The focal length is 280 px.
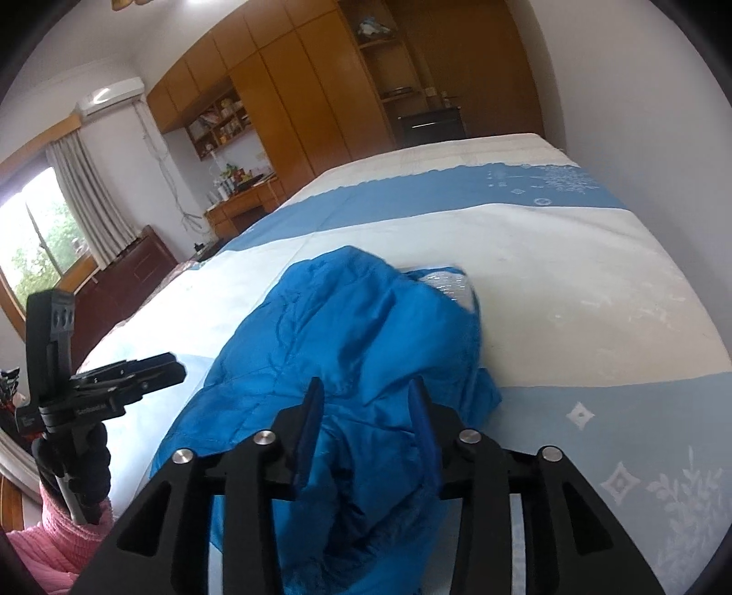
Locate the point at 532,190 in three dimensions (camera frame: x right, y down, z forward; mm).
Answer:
(332, -244, 460)

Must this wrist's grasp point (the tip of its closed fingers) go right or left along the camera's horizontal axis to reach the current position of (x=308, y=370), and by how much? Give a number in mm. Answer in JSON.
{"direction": "left", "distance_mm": 37}

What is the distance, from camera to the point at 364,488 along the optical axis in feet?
0.337

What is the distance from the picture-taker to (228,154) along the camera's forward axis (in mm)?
2678

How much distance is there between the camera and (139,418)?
329mm

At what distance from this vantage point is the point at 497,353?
0.766ft

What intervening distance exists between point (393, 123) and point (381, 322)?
224.6 centimetres

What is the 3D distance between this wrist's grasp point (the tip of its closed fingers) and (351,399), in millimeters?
22

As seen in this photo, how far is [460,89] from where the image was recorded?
72.19 inches

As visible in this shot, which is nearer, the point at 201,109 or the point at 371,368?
the point at 371,368

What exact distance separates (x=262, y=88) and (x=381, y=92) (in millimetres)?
961

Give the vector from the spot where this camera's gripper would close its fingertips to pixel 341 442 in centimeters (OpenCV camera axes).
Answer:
(-1.3, 2.2, -1.1)

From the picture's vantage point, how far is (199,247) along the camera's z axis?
96.62 inches

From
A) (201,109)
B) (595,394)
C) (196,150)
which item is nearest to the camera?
(595,394)

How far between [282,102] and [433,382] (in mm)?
2435

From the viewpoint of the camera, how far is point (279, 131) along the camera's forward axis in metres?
1.924

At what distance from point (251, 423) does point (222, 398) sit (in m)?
0.047

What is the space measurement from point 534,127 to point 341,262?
2.789 meters

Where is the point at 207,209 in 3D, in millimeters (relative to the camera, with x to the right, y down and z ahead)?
(-1816, -1160, 2695)

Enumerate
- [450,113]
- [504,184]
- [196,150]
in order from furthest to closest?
[196,150], [450,113], [504,184]

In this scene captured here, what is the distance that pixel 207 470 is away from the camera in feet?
0.210

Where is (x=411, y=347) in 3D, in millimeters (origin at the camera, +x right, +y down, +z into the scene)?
(25, 20, 154)

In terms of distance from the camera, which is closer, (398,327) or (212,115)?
(398,327)

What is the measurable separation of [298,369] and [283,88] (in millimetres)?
2389

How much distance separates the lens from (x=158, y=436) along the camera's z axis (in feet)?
0.930

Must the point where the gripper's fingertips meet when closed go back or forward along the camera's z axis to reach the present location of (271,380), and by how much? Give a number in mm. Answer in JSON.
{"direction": "forward", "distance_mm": 48}

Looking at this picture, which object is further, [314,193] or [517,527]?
[314,193]
